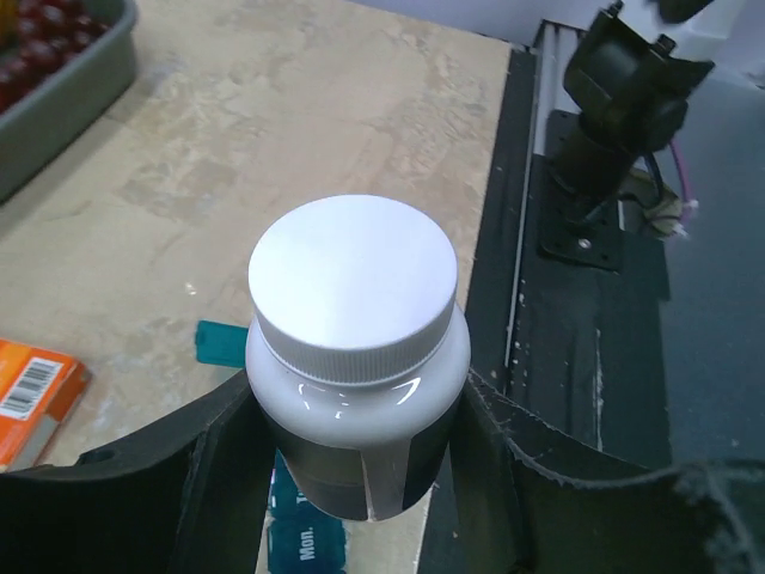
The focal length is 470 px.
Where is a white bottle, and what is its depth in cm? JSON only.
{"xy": [360, 341], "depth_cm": 7.6}
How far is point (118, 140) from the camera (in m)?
0.407
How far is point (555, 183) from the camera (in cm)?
42.8
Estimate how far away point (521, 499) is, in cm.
6.6
